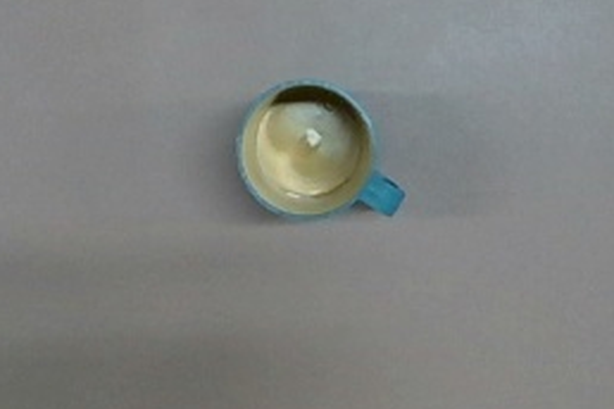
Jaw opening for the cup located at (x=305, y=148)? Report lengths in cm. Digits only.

9.2

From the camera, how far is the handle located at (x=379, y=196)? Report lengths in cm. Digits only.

60.6

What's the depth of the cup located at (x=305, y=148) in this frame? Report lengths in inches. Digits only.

24.8

